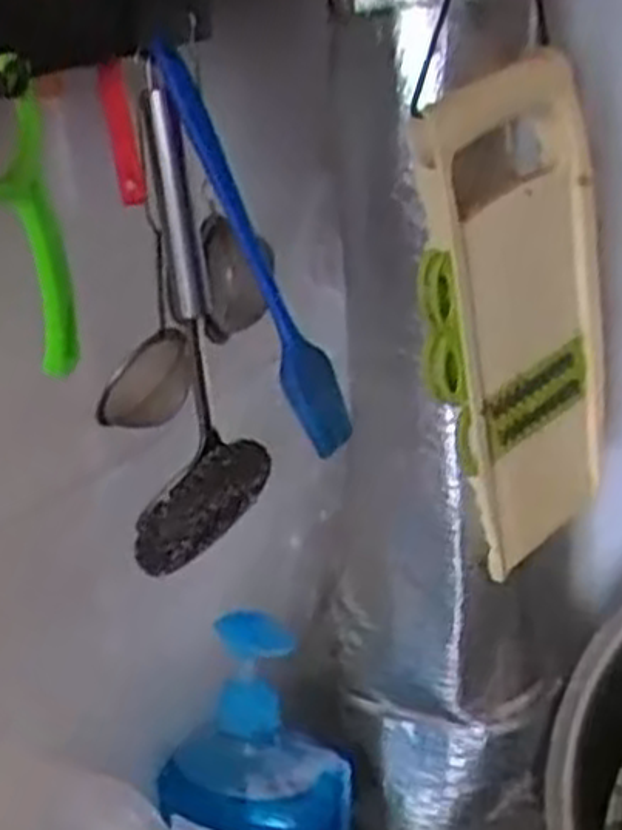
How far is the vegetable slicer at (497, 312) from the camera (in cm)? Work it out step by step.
Edges: (497, 70), (527, 557)
True size across the view ≈ 26.4 cm
Size in the image = √((527 − 497)² + (557 − 70)²) = 488 px
Focal length ≈ 1130 px
Distance from the camera = focal length × true size / size in the image = 1130 × 26.4 / 488 = 61.1 cm
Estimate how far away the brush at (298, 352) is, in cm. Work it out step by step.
Edges: (148, 49), (341, 445)
True size across the view ≈ 20.4 cm
Size in the image = √((341 − 148)² + (445 − 49)²) = 441 px
Distance from the camera = focal length × true size / size in the image = 1130 × 20.4 / 441 = 52.3 cm
